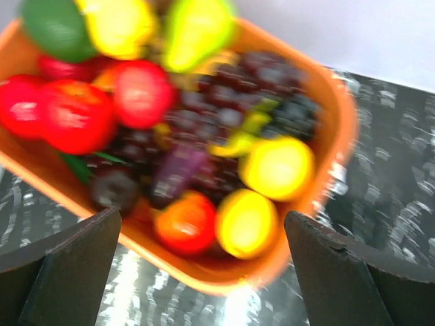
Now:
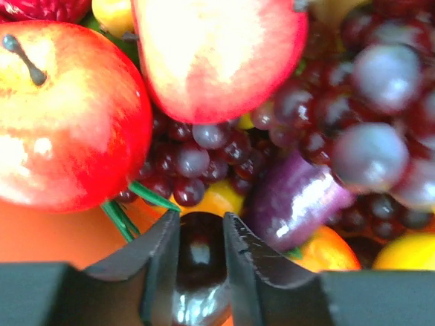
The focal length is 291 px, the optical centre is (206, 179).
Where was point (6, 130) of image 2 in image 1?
[67, 106]
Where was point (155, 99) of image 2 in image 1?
[118, 112]
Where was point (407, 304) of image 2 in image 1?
on the gripper
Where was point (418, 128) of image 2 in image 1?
[198, 113]
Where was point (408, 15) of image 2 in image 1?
[201, 90]
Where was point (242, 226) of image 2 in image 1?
on the gripper
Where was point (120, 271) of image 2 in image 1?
on the gripper
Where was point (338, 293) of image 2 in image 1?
on the gripper
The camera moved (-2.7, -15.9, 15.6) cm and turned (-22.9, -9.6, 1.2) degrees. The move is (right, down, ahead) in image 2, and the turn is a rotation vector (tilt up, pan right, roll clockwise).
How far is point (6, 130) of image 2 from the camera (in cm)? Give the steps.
In image 1: (67, 106)
Lens distortion: small
Without the rotation = (67, 106) rotated by (22.9, 9.6, -1.2) degrees = (99, -26)
Parallax in y = -26 - 130 = -156 px
Pixels from centre = -26 - 179 = -205 px
Depth = (focal length * move down - pixels from centre * move ahead) / parallax = (291 * (-15.9) - (-205) * 15.6) / (-156) = (-4626.9 - (-3198)) / (-156) = -1428.9 / (-156) = 9.2 cm
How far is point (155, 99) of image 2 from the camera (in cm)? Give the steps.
In image 1: (118, 112)
Lens distortion: small
Without the rotation = (118, 112) rotated by (22.9, 9.6, -1.2) degrees = (155, -24)
Parallax in y = -24 - 99 = -123 px
Pixels from centre = -24 - 179 = -203 px
Depth = (focal length * move down - pixels from centre * move ahead) / parallax = (291 * (-15.9) - (-203) * 15.6) / (-123) = (-4626.9 - (-3166.8)) / (-123) = -1460.1 / (-123) = 11.9 cm
